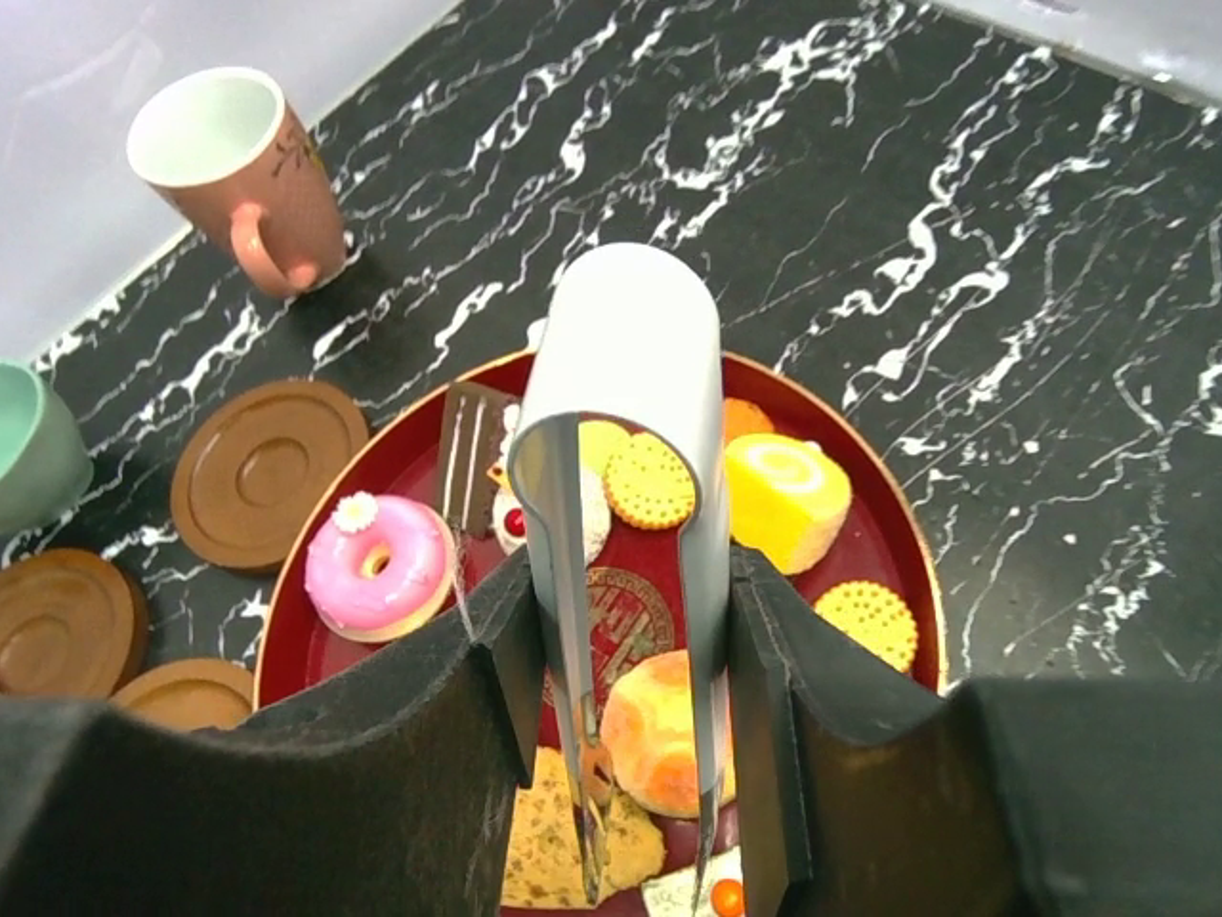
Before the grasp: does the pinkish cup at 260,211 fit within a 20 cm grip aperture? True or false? True
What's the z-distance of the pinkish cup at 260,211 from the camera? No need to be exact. Approximately 42 cm
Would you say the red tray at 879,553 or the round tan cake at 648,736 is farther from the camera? The red tray
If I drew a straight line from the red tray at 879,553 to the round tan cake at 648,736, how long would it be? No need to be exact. Approximately 13 cm
